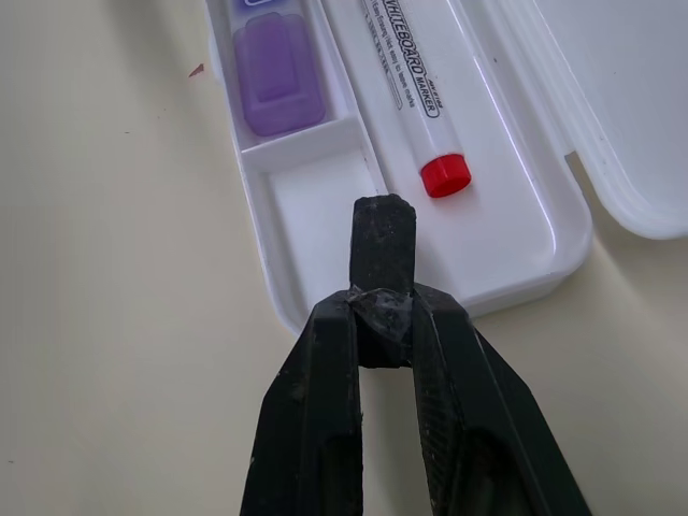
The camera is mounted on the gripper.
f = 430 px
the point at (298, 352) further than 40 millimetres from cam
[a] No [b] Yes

b

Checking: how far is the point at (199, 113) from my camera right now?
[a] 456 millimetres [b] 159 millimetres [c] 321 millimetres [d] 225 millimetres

b

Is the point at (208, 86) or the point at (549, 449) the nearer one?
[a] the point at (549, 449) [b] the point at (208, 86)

a

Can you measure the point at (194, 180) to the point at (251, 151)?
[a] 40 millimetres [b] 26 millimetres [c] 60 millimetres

b

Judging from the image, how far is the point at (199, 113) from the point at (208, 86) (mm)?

12 millimetres

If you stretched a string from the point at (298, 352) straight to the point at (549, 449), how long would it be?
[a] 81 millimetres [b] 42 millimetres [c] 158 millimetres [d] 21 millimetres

b

